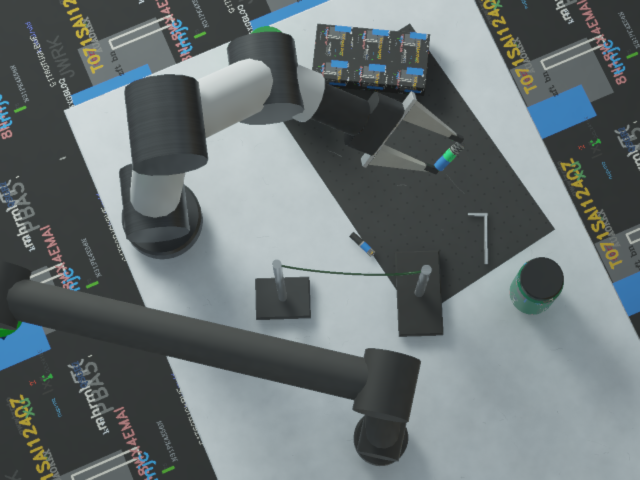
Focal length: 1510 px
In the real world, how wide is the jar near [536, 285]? Just about 0.06 meters.
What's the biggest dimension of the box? Around 0.17 meters long.
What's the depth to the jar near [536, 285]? The camera is 2.08 meters from the jar near [536, 285].
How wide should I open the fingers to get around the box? That'd be about 0.09 meters.
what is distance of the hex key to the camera 2.22 meters or so.
